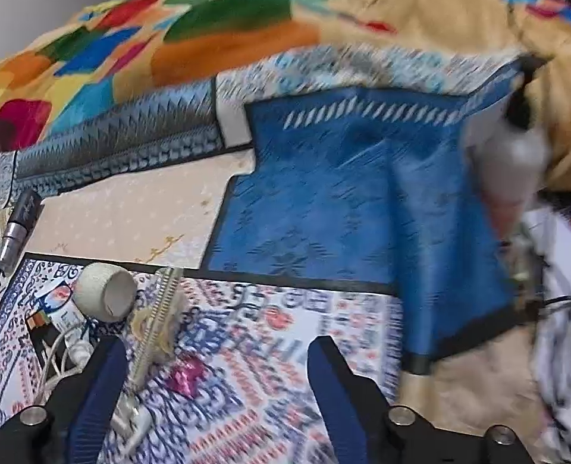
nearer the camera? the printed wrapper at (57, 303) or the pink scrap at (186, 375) The pink scrap is closer to the camera.
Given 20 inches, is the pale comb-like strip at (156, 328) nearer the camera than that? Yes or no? yes
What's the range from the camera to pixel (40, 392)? Pixel (40, 392) sits about 7 inches away.
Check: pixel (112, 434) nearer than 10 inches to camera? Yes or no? yes
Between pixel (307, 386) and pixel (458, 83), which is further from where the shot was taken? I think pixel (458, 83).
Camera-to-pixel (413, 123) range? Maybe 12 inches.
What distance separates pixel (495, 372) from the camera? Depth: 6 inches.
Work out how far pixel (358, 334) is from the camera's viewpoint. Its depth is about 8 inches.
